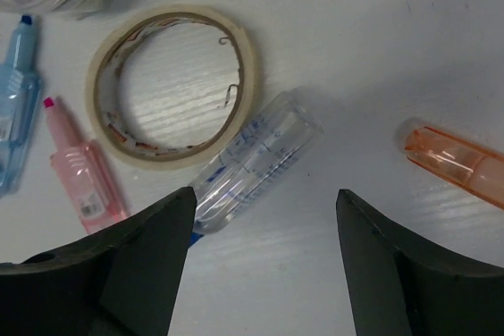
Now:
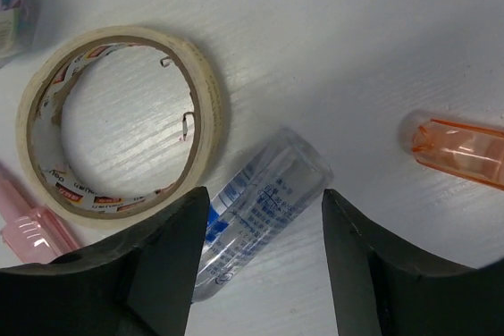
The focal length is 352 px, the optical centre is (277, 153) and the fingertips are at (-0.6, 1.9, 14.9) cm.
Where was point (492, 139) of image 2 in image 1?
[470, 151]
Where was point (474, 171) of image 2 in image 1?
[450, 174]
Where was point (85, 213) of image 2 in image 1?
[129, 152]
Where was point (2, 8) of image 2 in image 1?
out of view
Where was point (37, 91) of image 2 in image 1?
[113, 45]
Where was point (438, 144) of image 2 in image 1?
[426, 147]
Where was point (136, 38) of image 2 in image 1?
[203, 17]
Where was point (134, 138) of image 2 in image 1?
[179, 99]
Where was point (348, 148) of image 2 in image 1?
[354, 138]
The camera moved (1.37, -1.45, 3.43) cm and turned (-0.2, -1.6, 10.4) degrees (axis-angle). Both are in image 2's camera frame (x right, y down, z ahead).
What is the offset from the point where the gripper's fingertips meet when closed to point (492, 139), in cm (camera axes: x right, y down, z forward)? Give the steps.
Same point in image 1: (470, 151)
Lens distortion: small
Corrected for the turn = (470, 151) rotated by (0.2, 1.6, -10.4) degrees = (479, 113)
Parallax in y = 113 - 139 = -26 px
Pixels from centre = 113 - 153 = -40 px
Depth = (focal length × move down - pixels from centre × move ahead) / parallax = (352 × (-1.45) - (-40) × 3.43) / (-26) = (-510.4 - (-137.2)) / (-26) = -373.2 / (-26) = 14.4 cm
Right of the camera = (x - centre x) × depth / focal length = (492 - 277) × 14.4 / 352 = 8.8 cm
Down from the camera = (y - centre y) × depth / focal length = (139 - 153) × 14.4 / 352 = -0.6 cm
From the fingertips = (right, down, depth) - fingertips = (8.8, -0.6, 14.4) - (-0.6, 1.9, 14.9) = (9.4, -2.5, -0.5) cm
Between the fingers? no
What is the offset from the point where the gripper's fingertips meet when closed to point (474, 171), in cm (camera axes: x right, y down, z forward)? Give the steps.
Same point in image 1: (450, 174)
Lens distortion: small
Corrected for the turn = (450, 174) rotated by (0.2, 1.6, -10.4) degrees = (463, 140)
Parallax in y = 140 - 171 = -31 px
Pixels from centre = 140 - 153 = -13 px
Depth = (focal length × move down - pixels from centre × move ahead) / parallax = (352 × (-1.45) - (-13) × 3.43) / (-31) = (-510.4 - (-44.59)) / (-31) = -465.81 / (-31) = 15.0 cm
Right of the camera = (x - centre x) × depth / focal length = (474 - 277) × 15.0 / 352 = 8.4 cm
Down from the camera = (y - centre y) × depth / focal length = (171 - 153) × 15.0 / 352 = 0.8 cm
From the fingertips = (right, down, depth) - fingertips = (8.4, 0.8, 15.0) - (-0.6, 1.9, 14.9) = (9.0, -1.1, 0.1) cm
Between the fingers? no
